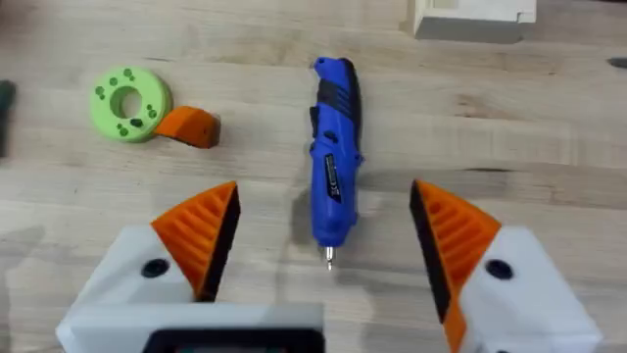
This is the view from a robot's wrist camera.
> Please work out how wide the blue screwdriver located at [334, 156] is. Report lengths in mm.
54 millimeters
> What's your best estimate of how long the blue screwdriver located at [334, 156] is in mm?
200 millimeters
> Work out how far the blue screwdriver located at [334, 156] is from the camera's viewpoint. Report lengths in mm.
371 millimeters
